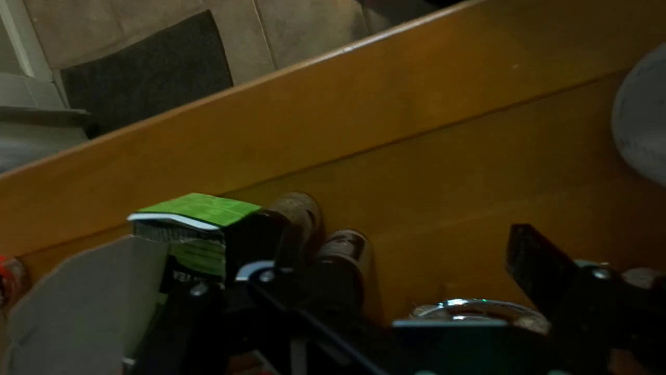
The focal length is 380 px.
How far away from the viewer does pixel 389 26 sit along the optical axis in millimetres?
1162

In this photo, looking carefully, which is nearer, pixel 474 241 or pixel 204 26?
pixel 474 241

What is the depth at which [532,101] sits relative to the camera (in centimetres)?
29.7

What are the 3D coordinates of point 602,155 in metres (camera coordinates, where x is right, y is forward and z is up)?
(0.203, 0.291, 0.026)

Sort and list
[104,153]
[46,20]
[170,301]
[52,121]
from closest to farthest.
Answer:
[170,301] → [104,153] → [52,121] → [46,20]

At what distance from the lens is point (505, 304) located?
1.019ft

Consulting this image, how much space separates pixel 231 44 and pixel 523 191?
3.860 ft

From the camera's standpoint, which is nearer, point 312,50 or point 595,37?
point 595,37

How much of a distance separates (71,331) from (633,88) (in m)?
0.397

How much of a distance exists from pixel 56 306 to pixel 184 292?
0.169m

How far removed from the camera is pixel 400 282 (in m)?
0.338

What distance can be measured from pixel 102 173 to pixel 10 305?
7.03 inches

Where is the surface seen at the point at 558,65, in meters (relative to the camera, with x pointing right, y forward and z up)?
(0.167, 0.287, 0.094)

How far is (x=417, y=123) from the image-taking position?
0.313m

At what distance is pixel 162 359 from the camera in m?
0.082

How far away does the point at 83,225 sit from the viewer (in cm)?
37.8

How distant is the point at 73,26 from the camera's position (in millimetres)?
1352

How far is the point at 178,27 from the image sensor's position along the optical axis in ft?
4.201

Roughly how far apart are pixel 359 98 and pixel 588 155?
0.183 meters

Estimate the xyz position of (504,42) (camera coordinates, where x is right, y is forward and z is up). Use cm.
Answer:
(12.9, 29.2, 11.3)

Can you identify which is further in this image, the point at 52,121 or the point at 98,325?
the point at 52,121

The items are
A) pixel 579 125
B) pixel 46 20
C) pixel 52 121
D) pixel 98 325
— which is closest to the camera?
pixel 98 325

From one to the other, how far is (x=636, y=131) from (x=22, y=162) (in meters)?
1.278
